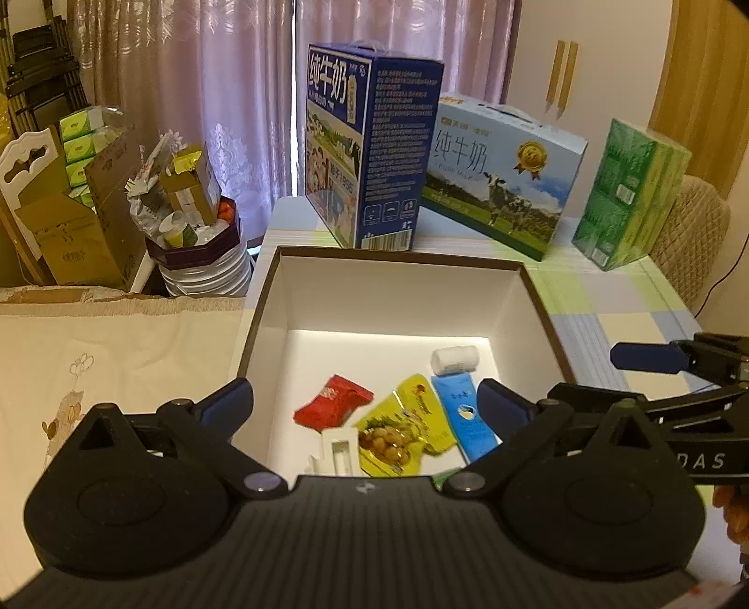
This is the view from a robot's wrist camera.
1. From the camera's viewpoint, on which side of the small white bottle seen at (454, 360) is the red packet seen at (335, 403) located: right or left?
left
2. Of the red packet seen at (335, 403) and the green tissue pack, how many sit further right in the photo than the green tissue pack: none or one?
none
